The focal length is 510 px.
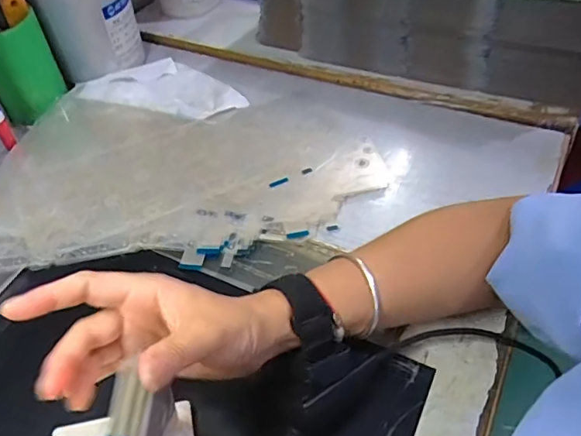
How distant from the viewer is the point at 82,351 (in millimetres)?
277

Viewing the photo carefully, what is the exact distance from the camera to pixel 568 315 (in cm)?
30.2

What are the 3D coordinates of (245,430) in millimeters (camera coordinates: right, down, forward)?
(-30, 143, 335)

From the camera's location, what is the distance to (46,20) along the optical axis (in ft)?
1.97

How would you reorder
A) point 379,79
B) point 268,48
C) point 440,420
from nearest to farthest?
point 440,420 → point 379,79 → point 268,48

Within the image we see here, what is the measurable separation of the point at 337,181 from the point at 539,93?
240 mm

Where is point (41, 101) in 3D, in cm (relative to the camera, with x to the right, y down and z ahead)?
(-30.7, -14.3, 61.6)

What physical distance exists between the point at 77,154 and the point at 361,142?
0.32 meters

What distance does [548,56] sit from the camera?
531mm

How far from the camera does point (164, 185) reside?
521 millimetres

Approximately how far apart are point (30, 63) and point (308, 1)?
1.128 feet

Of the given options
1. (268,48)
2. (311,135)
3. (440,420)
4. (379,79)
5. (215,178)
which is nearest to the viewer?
(440,420)

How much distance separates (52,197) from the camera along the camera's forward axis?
1.699 feet

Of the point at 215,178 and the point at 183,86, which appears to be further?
the point at 183,86

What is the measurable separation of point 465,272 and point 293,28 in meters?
0.45

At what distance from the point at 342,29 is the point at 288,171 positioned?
21.6 centimetres

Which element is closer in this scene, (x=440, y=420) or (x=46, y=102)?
(x=440, y=420)

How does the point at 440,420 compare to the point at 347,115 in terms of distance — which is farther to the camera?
the point at 347,115

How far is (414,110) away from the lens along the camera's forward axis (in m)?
0.61

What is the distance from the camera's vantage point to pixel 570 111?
564 millimetres

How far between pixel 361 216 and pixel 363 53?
250 millimetres

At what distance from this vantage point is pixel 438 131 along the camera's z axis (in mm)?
578

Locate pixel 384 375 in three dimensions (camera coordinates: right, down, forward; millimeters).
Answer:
(68, 115, 372)
